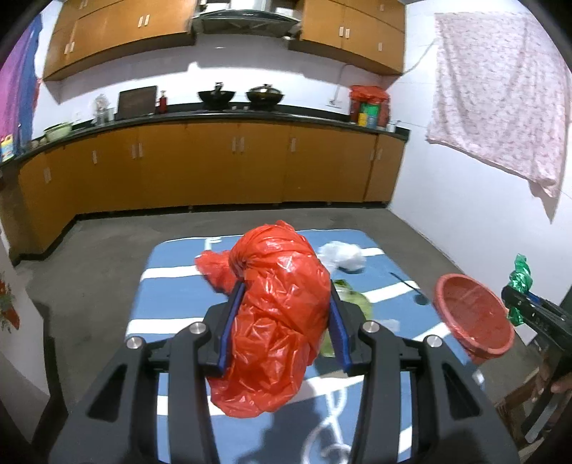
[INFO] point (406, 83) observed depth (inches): 62.0
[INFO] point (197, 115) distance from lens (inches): 49.8
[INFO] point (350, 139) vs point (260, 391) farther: point (350, 139)
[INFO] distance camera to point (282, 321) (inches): 3.3
